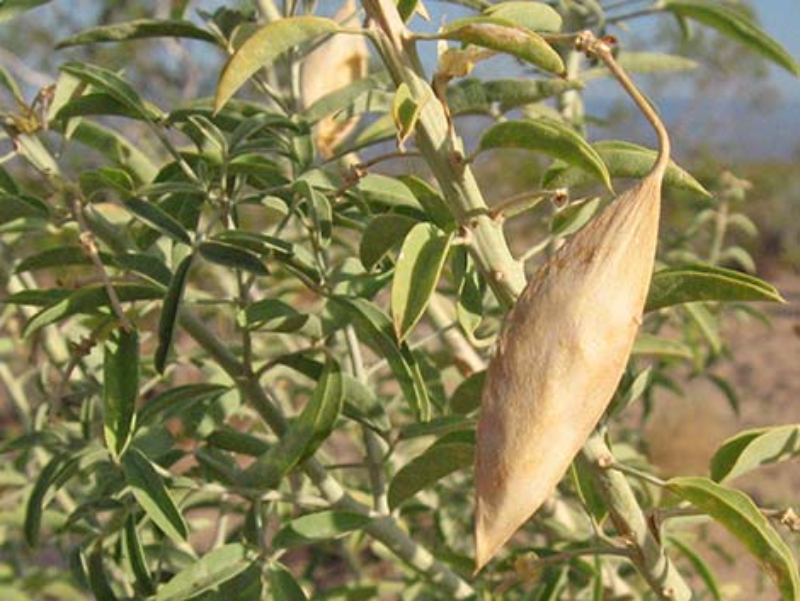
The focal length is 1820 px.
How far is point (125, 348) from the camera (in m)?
0.223
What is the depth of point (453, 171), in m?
0.197
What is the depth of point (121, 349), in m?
0.223
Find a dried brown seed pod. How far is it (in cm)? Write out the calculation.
Pixel: (562, 351)
Endpoints: (480, 566), (654, 111)
Span in the image = √((654 - 480)² + (566 - 111)²) = 487 px
Actual span ≈ 4.6 cm
Distance from the camera = focal length · actual span / span in the image = 1820 · 4.6 / 487 = 17.2 cm
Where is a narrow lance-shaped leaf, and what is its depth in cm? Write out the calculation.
Pixel: (138, 33)
Endpoints: (57, 45), (208, 31)
Span in the image = √((208 - 57)² + (45 - 31)²) = 152 px
Actual span ≈ 1.9 cm
Distance from the camera = focal length · actual span / span in the image = 1820 · 1.9 / 152 = 22.8 cm
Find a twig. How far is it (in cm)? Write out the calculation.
Pixel: (97, 263)
Endpoints: (72, 196), (126, 329)
Span in the image = √((126 - 72)² + (329 - 196)²) = 144 px
Actual span ≈ 1.7 cm
Distance from the camera = focal length · actual span / span in the image = 1820 · 1.7 / 144 = 21.5 cm
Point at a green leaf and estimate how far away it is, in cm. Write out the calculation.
Pixel: (622, 167)
Endpoints: (552, 165), (710, 194)
Span in the image = √((710 - 552)² + (194 - 165)²) = 161 px
Actual span ≈ 1.8 cm
Distance from the camera = focal length · actual span / span in the image = 1820 · 1.8 / 161 = 20.3 cm
